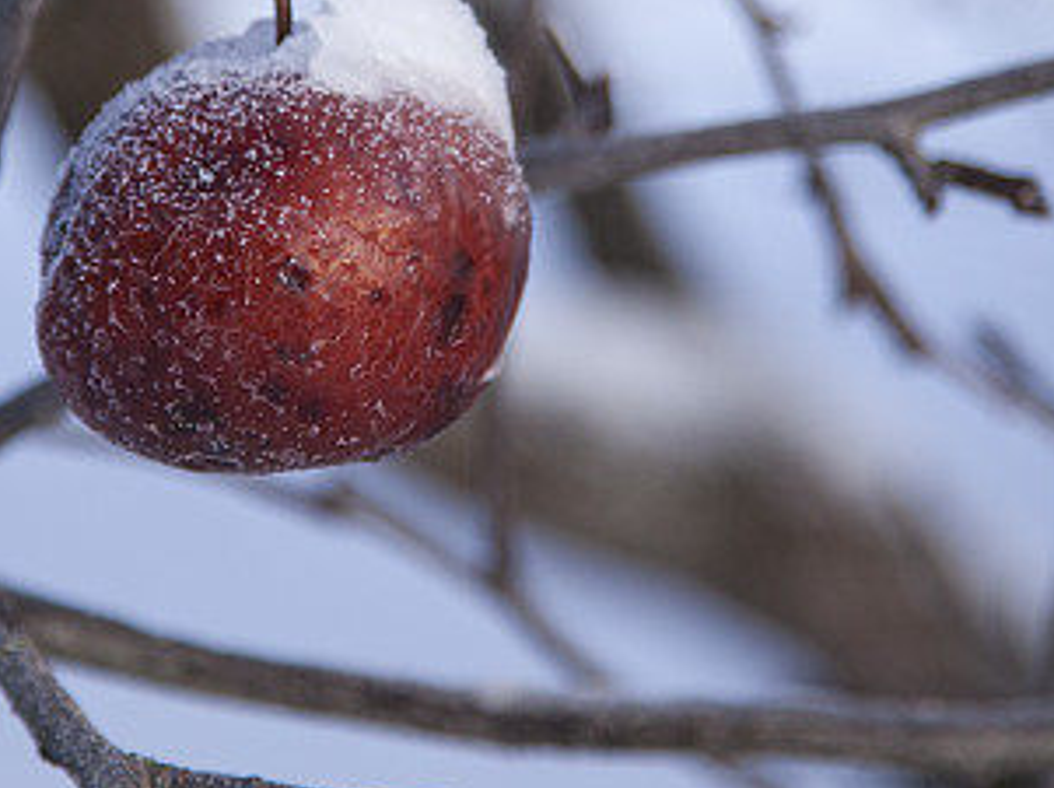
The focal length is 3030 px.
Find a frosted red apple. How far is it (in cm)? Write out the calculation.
Pixel: (292, 236)
Endpoints: (110, 439), (474, 26)
Span in the image = √((474 − 110)² + (439 − 26)²) = 551 px
Real span ≈ 7.0 cm
Depth = focal length × real span ÷ span in the image = 3030 × 7.0 ÷ 551 = 38.5 cm
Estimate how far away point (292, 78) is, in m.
0.391
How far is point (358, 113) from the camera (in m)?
0.389
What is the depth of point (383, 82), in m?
0.395
